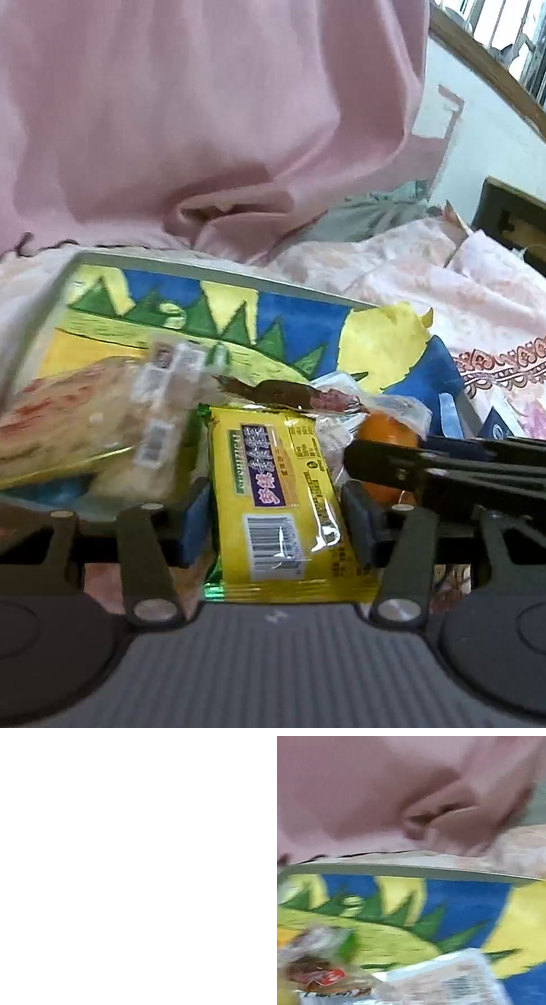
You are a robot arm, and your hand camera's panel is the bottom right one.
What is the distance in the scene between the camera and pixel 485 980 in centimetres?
24.5

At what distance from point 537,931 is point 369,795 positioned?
371 mm

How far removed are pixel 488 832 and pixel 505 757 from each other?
150mm

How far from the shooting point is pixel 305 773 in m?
0.547

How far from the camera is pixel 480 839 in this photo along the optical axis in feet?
1.846

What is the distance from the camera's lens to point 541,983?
0.805 ft

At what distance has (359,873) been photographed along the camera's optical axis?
1.281 ft

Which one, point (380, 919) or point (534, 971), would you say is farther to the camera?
point (380, 919)

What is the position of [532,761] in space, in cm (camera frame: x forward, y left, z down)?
(42.6, -17.1, -15.6)

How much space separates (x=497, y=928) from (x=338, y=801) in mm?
378

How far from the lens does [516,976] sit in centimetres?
25.7

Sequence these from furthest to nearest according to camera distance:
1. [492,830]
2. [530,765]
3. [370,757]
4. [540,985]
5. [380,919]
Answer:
[492,830]
[370,757]
[530,765]
[380,919]
[540,985]

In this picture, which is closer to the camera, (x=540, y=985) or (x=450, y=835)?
(x=540, y=985)

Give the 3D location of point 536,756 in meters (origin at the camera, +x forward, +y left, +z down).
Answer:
(0.419, -0.176, -0.161)

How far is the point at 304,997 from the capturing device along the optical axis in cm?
11.7

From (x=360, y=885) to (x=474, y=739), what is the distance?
28.2 centimetres

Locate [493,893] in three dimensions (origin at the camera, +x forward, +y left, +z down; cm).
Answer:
(34.0, -8.5, 2.1)

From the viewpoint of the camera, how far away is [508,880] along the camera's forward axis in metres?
0.337

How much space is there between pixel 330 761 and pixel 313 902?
0.264 metres

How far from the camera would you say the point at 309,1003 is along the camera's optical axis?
4.49 inches

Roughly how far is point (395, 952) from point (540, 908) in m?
0.148

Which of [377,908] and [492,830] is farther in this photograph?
[492,830]

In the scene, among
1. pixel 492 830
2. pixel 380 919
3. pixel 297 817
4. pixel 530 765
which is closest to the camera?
pixel 380 919
